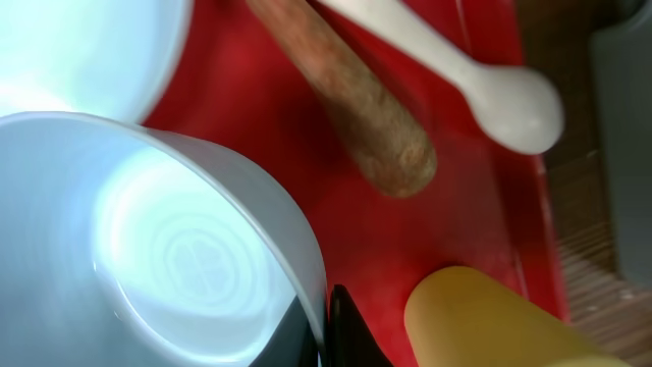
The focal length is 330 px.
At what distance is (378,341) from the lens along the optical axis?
20.1 centimetres

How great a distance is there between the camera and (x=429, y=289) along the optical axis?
0.601 ft

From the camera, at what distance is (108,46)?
0.14 metres

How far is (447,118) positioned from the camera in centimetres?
16.9

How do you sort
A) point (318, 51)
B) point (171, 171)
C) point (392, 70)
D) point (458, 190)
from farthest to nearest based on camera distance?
point (458, 190)
point (392, 70)
point (318, 51)
point (171, 171)

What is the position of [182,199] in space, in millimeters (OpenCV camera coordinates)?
(-44, 4, 102)

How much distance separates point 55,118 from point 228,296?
7.0cm

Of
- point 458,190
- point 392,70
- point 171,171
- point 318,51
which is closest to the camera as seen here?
point 171,171

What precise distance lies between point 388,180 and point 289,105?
0.193ft

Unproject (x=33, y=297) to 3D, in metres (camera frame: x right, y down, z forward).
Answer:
(-0.087, 0.033, 0.098)

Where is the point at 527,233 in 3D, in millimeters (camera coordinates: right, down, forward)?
(115, 28, 188)

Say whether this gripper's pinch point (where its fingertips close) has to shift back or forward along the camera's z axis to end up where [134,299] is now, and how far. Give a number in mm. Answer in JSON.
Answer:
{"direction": "forward", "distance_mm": 23}

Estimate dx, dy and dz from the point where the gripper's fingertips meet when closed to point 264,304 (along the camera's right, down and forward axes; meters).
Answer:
(-0.019, 0.006, 0.013)

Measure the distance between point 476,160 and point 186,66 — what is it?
0.15 metres

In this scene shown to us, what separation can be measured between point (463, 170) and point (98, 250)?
0.17 meters

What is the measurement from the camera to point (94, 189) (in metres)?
0.10

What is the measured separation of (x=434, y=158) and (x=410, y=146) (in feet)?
0.05

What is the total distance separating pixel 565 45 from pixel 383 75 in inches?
3.86

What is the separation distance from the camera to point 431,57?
0.15 metres

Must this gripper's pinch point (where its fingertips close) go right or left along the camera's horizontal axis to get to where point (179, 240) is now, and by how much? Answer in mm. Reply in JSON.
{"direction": "left", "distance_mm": 47}

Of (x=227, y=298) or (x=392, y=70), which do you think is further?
(x=392, y=70)

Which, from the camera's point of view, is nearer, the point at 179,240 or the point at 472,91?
the point at 179,240

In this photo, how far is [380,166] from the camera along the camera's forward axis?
0.463 ft

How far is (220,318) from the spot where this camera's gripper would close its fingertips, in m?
0.04

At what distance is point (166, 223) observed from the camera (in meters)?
0.11

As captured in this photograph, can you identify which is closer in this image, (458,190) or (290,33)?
(290,33)

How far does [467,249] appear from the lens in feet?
0.63
